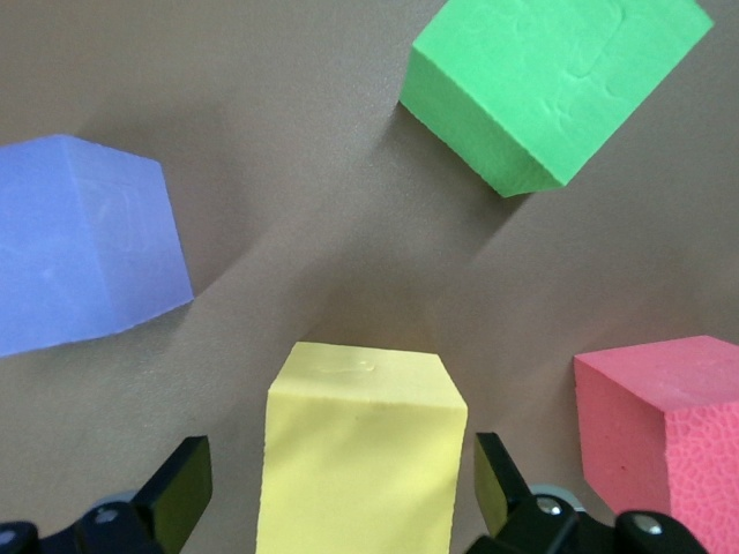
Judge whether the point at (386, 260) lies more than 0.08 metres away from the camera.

Yes

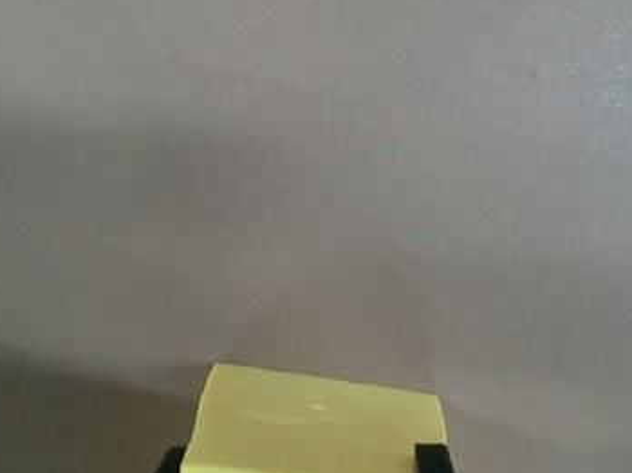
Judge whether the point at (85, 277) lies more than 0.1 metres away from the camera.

Yes

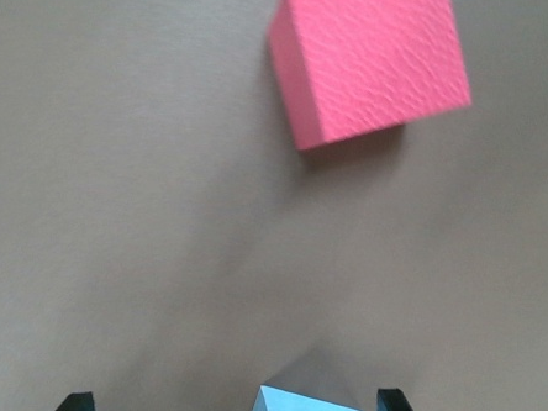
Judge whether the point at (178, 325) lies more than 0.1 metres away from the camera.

Yes

